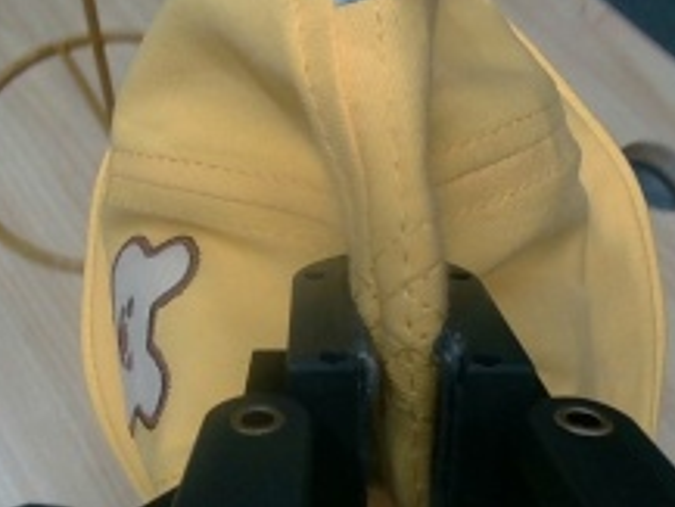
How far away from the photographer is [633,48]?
0.453 m

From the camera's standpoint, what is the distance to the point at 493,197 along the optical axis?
12.8 centimetres

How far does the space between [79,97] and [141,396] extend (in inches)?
11.09

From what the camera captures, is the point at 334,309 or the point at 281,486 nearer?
the point at 281,486

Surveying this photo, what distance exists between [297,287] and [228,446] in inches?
1.44

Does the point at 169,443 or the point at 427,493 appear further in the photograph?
the point at 169,443

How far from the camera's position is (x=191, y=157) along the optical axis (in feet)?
0.444

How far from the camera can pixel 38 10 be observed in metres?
0.403

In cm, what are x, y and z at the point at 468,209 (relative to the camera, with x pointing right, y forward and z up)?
(2.4, 12.6, 0.8)

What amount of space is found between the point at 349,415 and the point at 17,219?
0.303 m

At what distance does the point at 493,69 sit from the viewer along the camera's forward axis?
0.420ft

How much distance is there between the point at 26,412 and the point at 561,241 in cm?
24.1

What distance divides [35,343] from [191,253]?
0.200 meters

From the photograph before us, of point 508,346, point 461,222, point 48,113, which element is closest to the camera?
point 508,346

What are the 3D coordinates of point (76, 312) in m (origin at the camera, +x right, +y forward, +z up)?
(-0.122, 0.311, -0.028)

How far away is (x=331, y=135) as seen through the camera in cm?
9.2

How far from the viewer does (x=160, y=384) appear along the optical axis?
0.135 m

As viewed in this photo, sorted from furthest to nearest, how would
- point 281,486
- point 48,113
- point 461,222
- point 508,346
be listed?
point 48,113
point 461,222
point 508,346
point 281,486

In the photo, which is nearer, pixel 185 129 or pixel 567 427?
pixel 567 427

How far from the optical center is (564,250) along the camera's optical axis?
5.80 inches

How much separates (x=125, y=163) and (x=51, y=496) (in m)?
0.187

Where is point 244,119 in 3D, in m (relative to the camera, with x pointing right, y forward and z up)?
(-0.018, 0.128, 0.025)

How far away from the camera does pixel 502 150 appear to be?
0.126m
